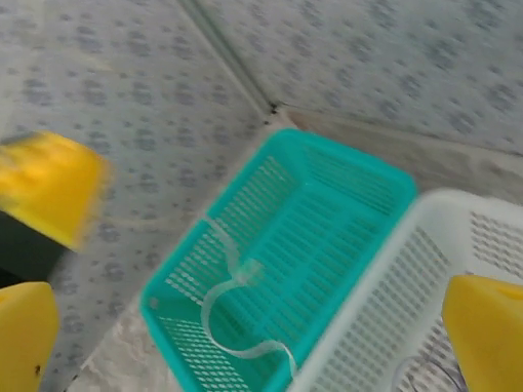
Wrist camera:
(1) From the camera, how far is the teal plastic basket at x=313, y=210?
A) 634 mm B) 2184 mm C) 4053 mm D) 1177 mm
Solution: A
